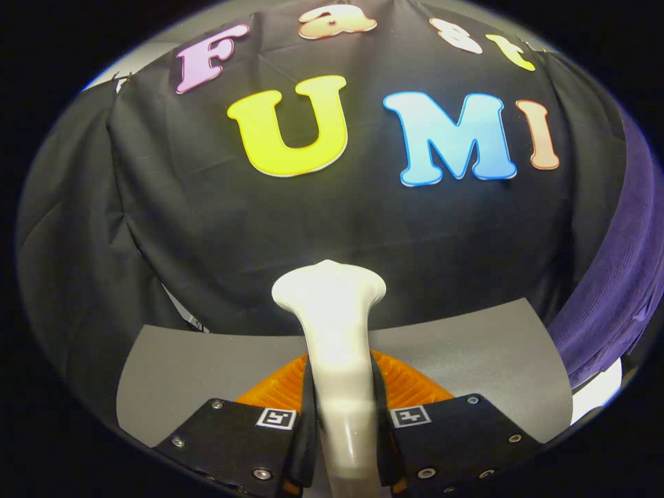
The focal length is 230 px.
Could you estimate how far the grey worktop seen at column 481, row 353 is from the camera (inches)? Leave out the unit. 5.8
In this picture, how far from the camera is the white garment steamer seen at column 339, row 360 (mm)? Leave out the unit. 113
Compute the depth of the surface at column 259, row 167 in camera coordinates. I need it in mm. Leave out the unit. 542
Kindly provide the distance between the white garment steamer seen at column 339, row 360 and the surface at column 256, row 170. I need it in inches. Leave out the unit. 22.5
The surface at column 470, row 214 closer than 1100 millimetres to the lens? Yes.
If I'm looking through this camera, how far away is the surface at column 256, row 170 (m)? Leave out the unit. 0.546
